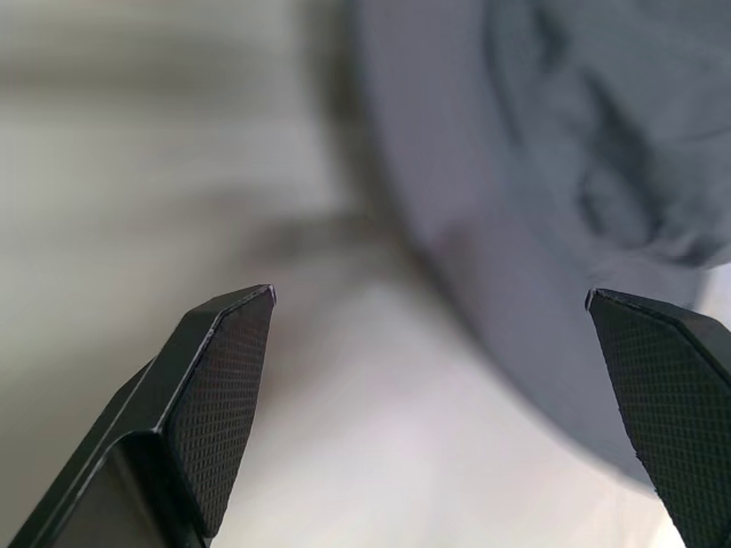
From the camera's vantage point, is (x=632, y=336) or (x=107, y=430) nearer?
(x=107, y=430)

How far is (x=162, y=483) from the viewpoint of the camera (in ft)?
0.197

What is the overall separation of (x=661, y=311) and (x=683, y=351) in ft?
0.033

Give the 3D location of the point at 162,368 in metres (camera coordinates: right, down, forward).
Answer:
(-0.028, 0.014, 0.065)

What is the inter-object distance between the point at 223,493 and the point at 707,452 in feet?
0.242

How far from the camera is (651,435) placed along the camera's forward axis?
79mm

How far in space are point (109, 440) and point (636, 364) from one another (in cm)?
8.8

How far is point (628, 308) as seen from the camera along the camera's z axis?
86 millimetres

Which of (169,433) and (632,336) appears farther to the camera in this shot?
(632,336)

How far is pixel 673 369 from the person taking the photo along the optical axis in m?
0.073

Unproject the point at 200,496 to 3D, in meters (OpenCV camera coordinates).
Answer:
(-0.023, 0.032, 0.065)

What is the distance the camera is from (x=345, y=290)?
12.9 centimetres

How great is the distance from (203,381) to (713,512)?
0.254ft

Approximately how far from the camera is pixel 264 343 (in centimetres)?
9.6

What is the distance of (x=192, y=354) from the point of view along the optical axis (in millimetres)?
67

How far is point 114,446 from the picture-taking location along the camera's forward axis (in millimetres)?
55

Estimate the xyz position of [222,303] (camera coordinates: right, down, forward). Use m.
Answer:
(-0.025, 0.005, 0.081)

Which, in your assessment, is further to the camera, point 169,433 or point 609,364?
point 609,364

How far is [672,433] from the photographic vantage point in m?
0.073
